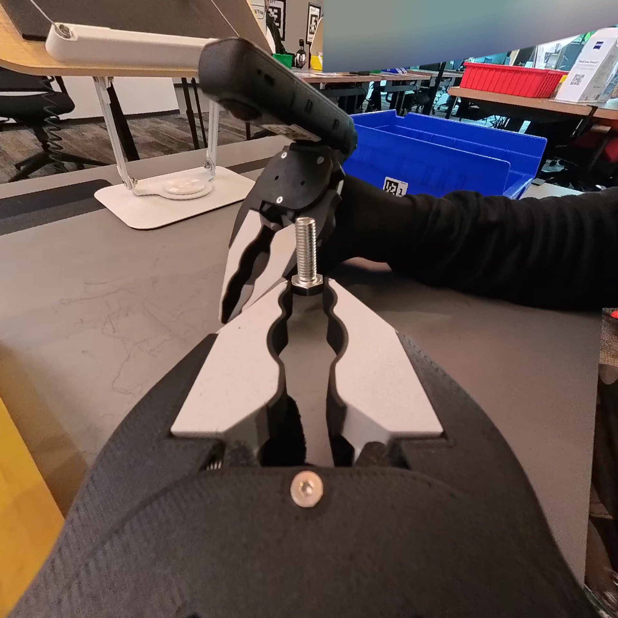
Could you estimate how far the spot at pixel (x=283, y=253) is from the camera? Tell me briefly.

Around 19.8 cm.

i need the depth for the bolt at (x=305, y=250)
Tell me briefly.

About 12.6 cm.

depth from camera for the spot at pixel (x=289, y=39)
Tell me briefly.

321.9 cm or so.

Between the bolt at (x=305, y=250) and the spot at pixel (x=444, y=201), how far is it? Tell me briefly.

Around 20.3 cm.

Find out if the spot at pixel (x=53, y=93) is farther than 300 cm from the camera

no

